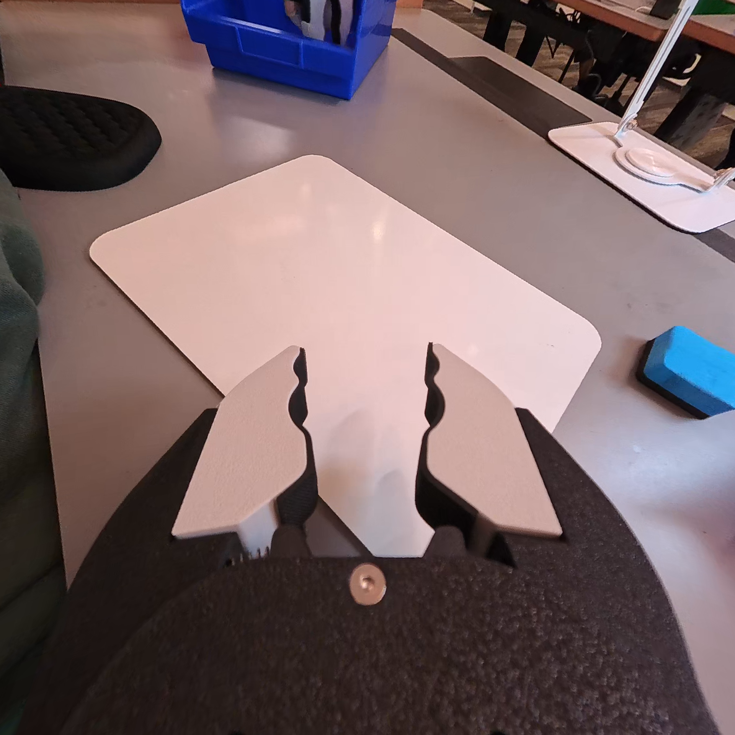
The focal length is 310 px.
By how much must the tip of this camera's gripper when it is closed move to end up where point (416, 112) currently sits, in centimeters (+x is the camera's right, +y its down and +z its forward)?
(6.5, -32.7, 26.2)

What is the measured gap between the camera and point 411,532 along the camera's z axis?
15.1cm

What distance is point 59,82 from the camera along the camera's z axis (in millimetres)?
336

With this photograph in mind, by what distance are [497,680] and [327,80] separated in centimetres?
52.3

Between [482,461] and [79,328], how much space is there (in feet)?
0.775

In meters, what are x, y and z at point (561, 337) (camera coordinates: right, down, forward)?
(0.144, -0.023, 0.230)

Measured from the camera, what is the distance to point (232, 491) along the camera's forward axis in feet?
0.223

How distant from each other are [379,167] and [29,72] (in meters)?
0.401

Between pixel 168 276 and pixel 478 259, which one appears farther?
pixel 478 259

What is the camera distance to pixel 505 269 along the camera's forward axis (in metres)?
0.263

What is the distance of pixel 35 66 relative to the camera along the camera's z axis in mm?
347

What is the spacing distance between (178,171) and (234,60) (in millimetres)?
233

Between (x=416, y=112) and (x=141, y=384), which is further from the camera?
(x=416, y=112)

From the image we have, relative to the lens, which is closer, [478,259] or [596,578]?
[596,578]

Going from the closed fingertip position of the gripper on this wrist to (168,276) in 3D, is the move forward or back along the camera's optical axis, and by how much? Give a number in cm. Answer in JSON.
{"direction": "forward", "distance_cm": 7.0}

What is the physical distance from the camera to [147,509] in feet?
0.211

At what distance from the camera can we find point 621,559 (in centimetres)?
5.6

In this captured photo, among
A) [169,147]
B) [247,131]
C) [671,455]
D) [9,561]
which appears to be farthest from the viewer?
[247,131]

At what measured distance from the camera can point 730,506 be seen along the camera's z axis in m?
0.177

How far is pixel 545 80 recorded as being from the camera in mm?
534

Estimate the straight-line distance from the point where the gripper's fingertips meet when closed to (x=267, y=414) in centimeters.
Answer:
6.6

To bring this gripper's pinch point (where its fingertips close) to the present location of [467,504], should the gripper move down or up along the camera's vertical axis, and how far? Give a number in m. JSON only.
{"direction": "down", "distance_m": 0.037}

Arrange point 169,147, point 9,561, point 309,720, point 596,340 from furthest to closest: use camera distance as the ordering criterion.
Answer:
1. point 169,147
2. point 596,340
3. point 9,561
4. point 309,720

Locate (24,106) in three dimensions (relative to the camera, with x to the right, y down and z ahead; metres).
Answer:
(-0.298, -0.227, 0.268)

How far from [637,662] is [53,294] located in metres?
0.298

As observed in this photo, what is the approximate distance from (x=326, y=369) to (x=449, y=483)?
13.3cm

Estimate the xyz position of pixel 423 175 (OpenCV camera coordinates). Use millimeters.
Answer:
(59, -204, 326)
